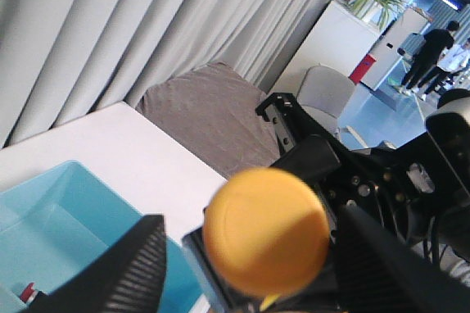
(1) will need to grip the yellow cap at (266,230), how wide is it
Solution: Maybe 3.7 cm.
